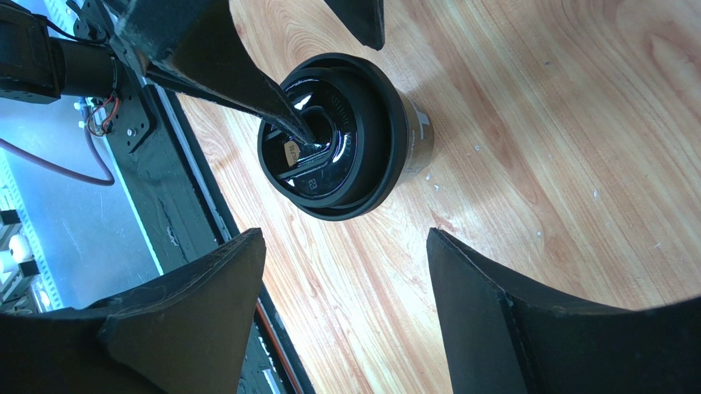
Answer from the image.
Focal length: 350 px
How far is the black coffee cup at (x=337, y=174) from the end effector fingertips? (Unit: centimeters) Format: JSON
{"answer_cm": 3.6}

